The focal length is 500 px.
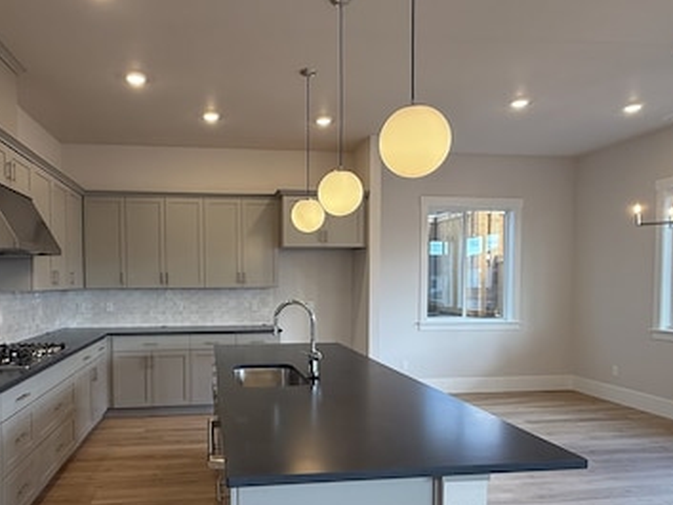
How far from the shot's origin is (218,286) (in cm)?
541

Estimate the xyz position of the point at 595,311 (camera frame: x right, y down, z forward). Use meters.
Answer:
(3.06, 0.77, 6.46)

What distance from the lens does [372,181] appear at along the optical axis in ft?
18.0

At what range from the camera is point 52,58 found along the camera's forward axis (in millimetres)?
3331

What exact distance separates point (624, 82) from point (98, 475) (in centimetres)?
503

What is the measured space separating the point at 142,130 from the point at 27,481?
11.7 feet

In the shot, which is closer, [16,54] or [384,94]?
[16,54]

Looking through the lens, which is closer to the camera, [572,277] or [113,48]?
[113,48]

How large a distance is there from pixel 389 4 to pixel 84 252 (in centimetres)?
385

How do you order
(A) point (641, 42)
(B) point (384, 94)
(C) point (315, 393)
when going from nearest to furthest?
(C) point (315, 393) < (A) point (641, 42) < (B) point (384, 94)

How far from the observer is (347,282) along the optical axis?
6.10 metres

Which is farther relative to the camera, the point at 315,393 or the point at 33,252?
the point at 33,252

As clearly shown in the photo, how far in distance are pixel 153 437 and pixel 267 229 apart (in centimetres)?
251

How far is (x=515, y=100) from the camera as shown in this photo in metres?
4.70

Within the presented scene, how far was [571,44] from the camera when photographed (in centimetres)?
368

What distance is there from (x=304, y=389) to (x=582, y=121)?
4.41 meters

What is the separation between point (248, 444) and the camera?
1.48 meters

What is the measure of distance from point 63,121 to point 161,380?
2.70m

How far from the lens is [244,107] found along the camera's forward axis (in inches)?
178

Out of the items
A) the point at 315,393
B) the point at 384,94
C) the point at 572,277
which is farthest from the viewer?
the point at 572,277

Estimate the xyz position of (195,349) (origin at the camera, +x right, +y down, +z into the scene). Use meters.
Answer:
(-1.51, 1.04, 5.02)

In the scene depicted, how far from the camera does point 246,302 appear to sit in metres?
5.77

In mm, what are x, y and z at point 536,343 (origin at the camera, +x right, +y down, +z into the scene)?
(2479, 1216, 6675)
